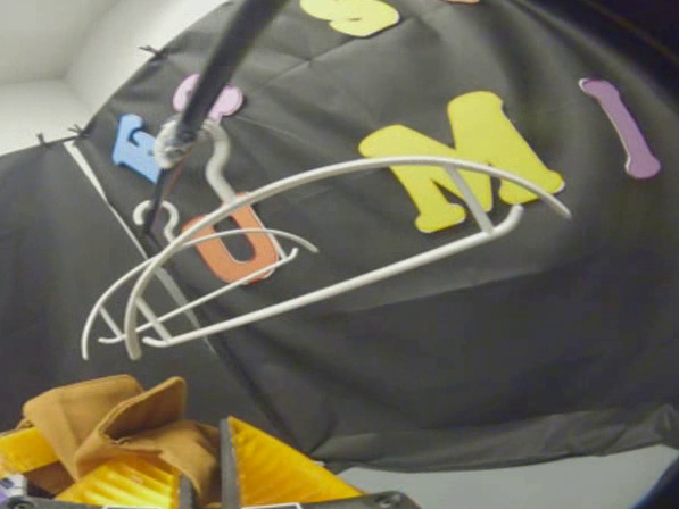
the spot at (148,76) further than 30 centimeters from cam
yes

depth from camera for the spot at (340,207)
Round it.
~85 centimeters

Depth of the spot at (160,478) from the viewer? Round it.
~7 centimeters

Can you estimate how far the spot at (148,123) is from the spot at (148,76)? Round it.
~18 centimeters

